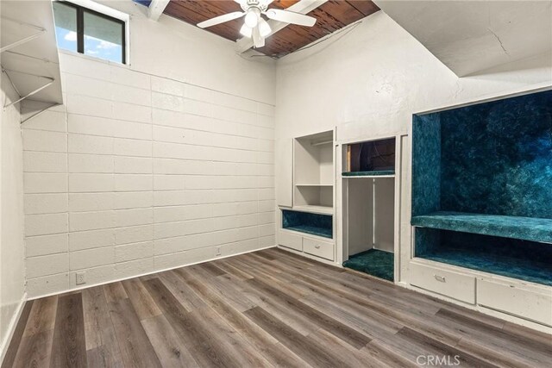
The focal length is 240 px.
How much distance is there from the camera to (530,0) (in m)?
1.35

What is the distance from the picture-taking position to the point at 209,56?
3727 mm

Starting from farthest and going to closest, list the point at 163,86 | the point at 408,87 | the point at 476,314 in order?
1. the point at 163,86
2. the point at 408,87
3. the point at 476,314

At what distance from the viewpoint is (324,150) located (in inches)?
174

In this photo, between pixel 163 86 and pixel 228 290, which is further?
pixel 163 86

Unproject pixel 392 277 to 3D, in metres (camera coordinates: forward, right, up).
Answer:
(2.86, 1.38, -1.11)

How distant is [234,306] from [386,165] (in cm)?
286

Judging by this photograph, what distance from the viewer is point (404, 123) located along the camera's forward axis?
2.78 meters

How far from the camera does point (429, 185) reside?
2.88 m

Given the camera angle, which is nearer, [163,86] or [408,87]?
[408,87]

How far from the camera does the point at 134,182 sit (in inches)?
122

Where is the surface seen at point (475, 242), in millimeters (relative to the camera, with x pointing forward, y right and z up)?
(2850, 2348, -690)

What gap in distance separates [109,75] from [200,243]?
97.8 inches

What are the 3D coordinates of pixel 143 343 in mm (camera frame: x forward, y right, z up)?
(1821, -995, -1199)

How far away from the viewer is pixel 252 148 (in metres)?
4.26

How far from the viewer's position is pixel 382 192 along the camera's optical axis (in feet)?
12.5

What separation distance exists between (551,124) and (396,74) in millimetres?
1558

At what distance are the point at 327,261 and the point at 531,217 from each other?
2289mm

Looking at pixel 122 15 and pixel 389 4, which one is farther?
pixel 122 15

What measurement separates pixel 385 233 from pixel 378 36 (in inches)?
111

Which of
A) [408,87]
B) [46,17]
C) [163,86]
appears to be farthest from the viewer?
[163,86]

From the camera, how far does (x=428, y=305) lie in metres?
2.33

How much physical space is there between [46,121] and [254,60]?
3069 mm
